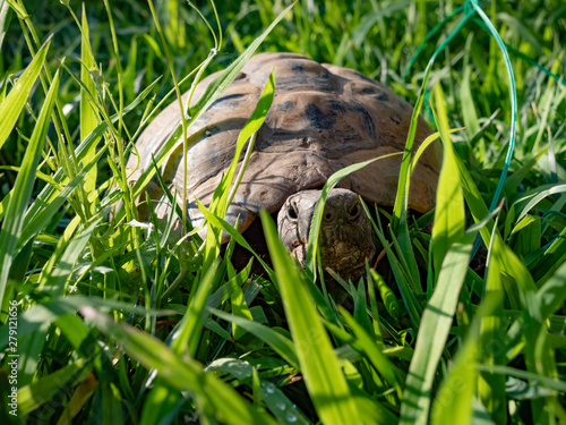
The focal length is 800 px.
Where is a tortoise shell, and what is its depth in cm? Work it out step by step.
Location: (293, 139)
Opposite edges: (137, 146), (429, 133)
Size in the image = sqrt((429 - 137)^2 + (146 - 133)^2) = 292 px
Actual size: about 14.0 cm
Depth = focal length * actual size / size in the image = 800 * 14.0 / 292 = 38.4 cm
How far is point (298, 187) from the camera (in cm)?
35.5
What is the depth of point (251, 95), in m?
0.401
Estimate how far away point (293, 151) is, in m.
0.369
